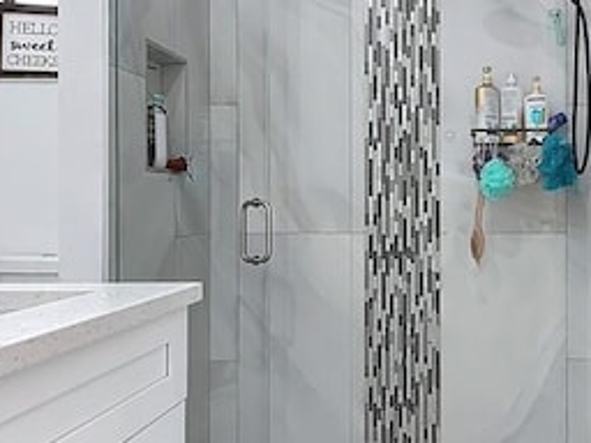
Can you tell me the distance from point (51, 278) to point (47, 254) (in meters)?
0.08

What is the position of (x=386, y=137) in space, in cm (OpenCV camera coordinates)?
(33, -30, 327)

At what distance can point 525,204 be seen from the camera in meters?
3.21

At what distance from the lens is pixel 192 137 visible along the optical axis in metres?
3.06

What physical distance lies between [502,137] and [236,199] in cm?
95

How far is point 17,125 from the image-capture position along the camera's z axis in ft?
10.6

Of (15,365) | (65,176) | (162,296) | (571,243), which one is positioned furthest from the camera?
(571,243)

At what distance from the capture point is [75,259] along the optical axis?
253 centimetres

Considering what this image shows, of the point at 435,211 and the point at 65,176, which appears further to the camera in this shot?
the point at 435,211

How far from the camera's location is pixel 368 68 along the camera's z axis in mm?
3265

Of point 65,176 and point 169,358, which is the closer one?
point 169,358

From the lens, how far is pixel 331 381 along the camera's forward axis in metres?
3.34

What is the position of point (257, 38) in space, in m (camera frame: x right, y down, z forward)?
(-0.13, -0.65, 3.28)

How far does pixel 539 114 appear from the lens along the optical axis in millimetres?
3070

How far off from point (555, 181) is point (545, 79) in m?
0.38

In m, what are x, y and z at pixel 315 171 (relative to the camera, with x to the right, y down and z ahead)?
(0.08, -0.18, 3.32)

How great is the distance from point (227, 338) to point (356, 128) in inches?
33.7

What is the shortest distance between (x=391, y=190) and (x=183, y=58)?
849 mm

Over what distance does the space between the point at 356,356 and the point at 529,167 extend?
3.02 ft

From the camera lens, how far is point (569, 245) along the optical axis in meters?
3.19

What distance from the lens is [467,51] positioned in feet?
10.5

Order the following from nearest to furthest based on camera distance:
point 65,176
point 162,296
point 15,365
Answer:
1. point 15,365
2. point 162,296
3. point 65,176
